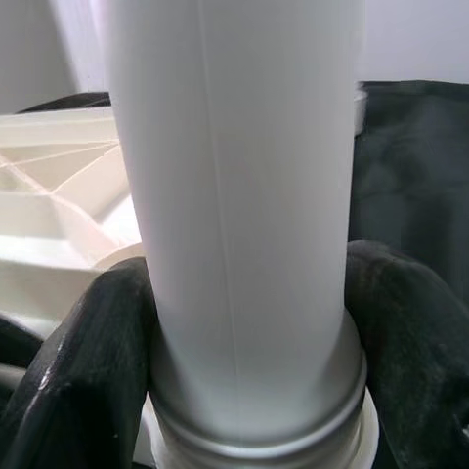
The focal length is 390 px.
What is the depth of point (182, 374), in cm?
7.1
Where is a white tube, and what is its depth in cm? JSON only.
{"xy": [234, 92], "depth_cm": 5.4}
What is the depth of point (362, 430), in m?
0.078
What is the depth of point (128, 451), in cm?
6.2
